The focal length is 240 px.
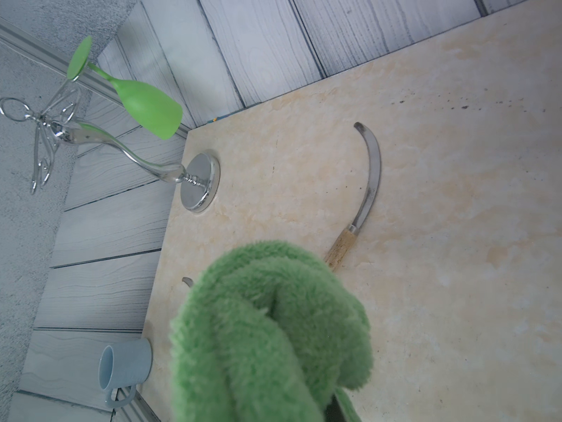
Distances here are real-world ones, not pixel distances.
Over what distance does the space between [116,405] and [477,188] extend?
2.735 ft

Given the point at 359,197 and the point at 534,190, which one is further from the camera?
the point at 359,197

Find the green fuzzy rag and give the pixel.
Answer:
(269, 328)

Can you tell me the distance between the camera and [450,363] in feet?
0.761

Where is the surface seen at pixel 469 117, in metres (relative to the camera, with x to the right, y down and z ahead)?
(0.225, -0.103, 0.277)

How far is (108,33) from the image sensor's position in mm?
479

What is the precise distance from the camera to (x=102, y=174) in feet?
2.027

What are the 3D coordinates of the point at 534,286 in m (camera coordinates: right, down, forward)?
(0.238, 0.065, 0.209)

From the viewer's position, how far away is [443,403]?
228 millimetres

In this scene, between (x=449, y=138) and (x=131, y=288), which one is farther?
(x=131, y=288)

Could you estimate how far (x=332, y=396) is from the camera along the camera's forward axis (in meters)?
0.064

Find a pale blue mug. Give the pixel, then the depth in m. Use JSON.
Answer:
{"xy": [125, 365], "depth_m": 0.544}

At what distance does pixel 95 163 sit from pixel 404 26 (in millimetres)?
698

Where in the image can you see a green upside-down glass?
(146, 106)

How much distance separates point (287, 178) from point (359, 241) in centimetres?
17.7

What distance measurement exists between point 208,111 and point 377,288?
58.3 centimetres

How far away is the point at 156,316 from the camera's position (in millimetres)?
626

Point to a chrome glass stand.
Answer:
(199,182)

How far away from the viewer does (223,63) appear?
48.4cm

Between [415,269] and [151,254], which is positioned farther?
[151,254]

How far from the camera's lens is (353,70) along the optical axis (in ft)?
1.320
